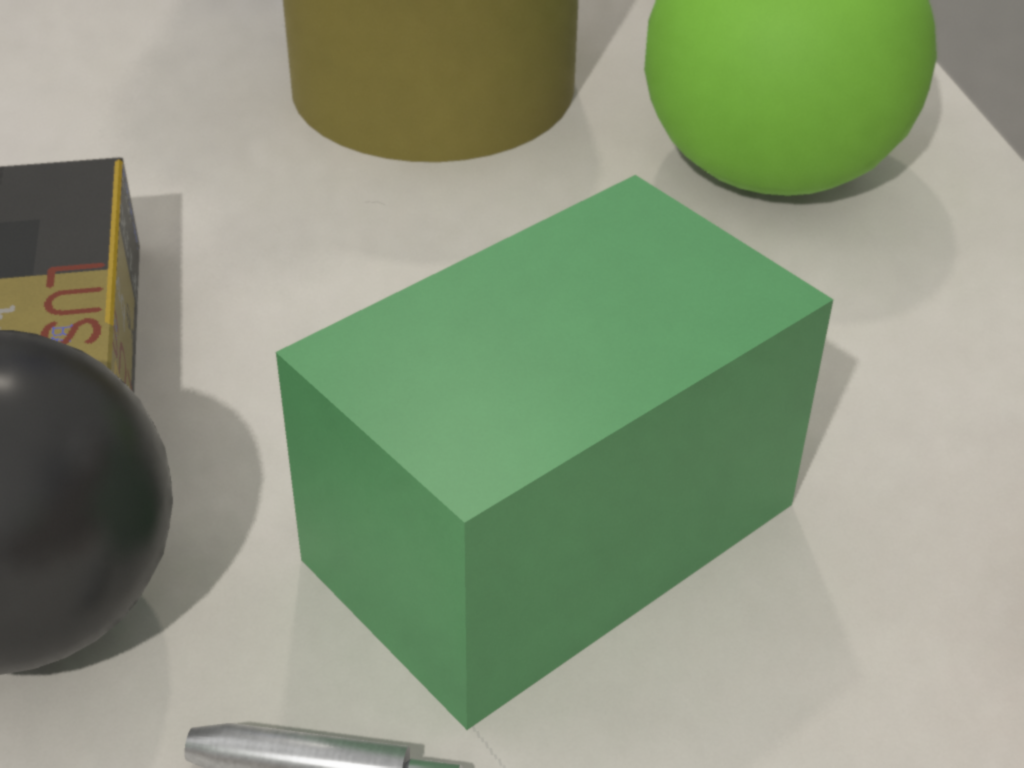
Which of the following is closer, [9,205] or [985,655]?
[985,655]

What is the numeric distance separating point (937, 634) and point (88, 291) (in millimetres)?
204

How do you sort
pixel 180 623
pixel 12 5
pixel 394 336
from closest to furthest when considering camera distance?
pixel 394 336
pixel 180 623
pixel 12 5

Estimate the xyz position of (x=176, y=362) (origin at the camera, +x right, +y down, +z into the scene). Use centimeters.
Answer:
(-8.4, -0.5, 37.1)

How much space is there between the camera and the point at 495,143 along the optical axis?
44.1 cm

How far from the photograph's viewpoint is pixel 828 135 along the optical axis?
38.8cm

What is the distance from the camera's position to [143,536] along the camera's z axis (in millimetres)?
279

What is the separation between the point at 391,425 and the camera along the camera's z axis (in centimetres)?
26.9

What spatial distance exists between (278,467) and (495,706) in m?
0.08

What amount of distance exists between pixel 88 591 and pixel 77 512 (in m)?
0.02

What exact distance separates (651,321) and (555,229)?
35mm

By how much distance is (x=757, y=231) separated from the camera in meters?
0.42

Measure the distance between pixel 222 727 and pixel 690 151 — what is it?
0.21 metres

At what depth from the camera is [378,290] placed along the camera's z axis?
394 millimetres

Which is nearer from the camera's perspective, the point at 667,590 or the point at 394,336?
the point at 394,336

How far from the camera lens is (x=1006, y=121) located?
6.324 ft

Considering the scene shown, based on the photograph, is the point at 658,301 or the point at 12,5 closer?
the point at 658,301

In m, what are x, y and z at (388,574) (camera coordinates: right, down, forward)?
(-0.024, 0.037, 0.288)

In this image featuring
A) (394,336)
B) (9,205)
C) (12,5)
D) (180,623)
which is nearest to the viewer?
(394,336)

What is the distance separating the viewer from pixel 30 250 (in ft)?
1.17

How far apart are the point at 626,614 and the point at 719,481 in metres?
0.03

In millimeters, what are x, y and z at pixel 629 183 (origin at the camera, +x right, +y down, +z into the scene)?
(26, -44, 327)

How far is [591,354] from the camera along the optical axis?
0.932 feet
